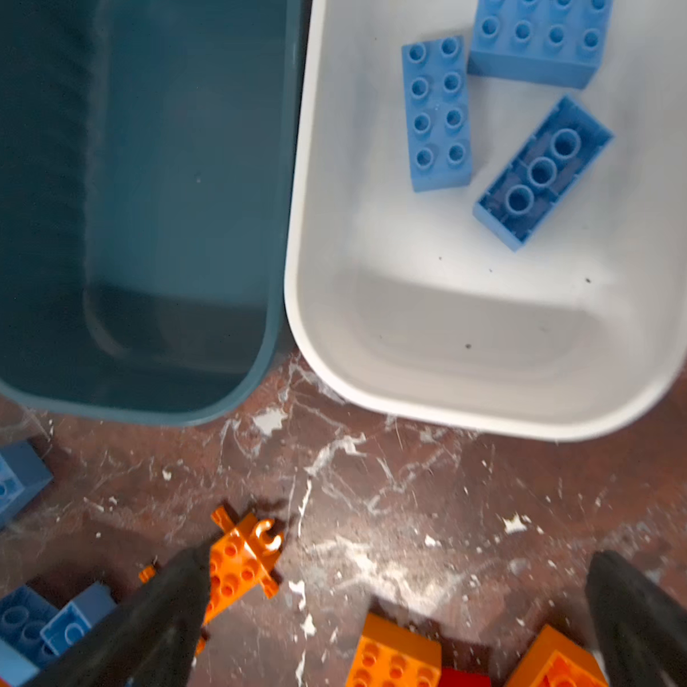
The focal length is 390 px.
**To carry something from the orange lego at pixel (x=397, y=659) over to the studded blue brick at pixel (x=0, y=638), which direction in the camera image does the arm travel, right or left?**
left

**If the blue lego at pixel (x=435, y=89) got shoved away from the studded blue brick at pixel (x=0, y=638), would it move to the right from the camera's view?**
yes

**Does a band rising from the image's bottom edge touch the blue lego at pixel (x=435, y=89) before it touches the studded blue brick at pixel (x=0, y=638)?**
no

